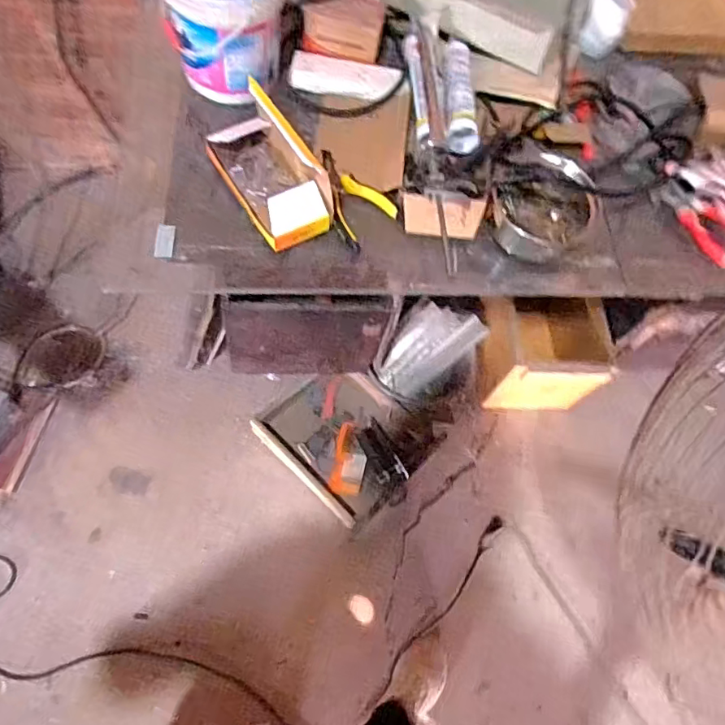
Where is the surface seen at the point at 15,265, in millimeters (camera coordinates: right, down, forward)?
(-1083, -303, 1657)

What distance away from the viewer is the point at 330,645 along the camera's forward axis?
52.69 inches

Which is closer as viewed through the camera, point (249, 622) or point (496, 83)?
point (496, 83)

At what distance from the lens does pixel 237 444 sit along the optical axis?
150.4 centimetres

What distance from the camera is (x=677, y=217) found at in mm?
898

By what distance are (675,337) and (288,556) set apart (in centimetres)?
113.7

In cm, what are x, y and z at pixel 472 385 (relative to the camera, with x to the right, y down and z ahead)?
(33.0, 6.9, 159.1)

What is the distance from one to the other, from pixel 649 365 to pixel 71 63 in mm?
1662

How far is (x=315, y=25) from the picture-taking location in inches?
34.75

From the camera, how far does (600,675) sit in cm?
134.4

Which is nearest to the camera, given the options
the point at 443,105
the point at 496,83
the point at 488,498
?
the point at 443,105

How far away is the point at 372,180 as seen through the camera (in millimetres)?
824

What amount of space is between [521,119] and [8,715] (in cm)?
164.9

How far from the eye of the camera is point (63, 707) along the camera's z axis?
48.92 inches

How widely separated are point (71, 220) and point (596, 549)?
1.860 m

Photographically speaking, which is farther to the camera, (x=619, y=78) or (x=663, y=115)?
(x=619, y=78)

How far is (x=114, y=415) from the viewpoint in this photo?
59.08 inches

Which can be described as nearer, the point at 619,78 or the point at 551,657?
the point at 619,78

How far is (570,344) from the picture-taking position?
152.6cm

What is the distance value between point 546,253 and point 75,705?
143.6cm

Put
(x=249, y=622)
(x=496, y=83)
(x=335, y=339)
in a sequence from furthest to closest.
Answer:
(x=249, y=622) > (x=335, y=339) > (x=496, y=83)

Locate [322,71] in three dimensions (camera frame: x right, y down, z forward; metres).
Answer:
(-0.068, -0.496, 0.902)

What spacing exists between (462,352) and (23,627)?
1.339 m
